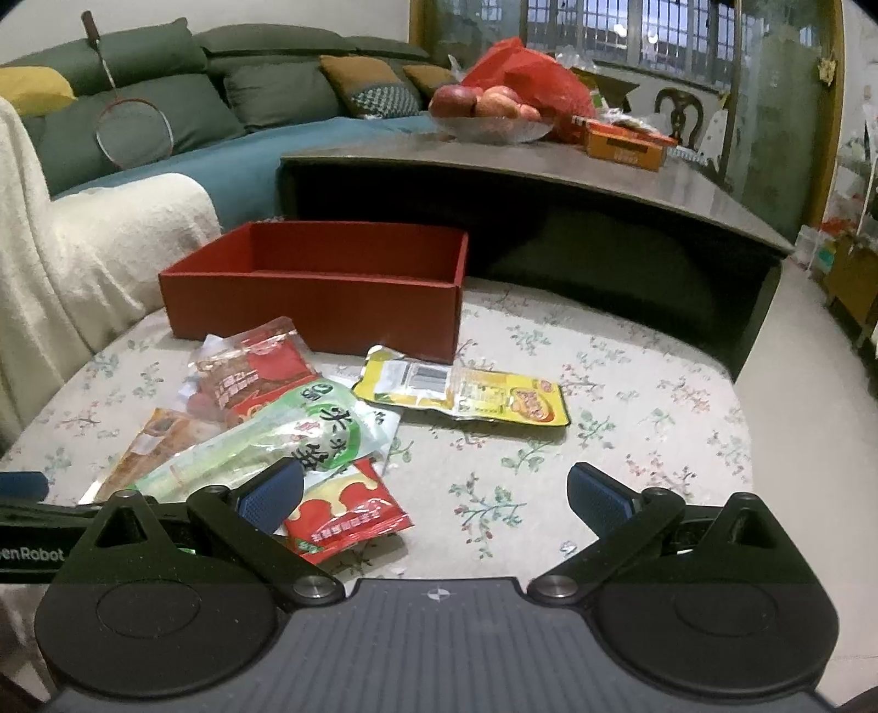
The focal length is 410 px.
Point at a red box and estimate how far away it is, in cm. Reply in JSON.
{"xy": [355, 288], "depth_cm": 30.3}
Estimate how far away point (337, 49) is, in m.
1.308
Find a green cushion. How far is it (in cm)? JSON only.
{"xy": [193, 109], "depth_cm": 79.2}
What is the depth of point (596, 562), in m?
0.061
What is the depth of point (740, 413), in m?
0.300
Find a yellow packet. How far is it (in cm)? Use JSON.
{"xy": [461, 392], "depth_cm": 29.1}
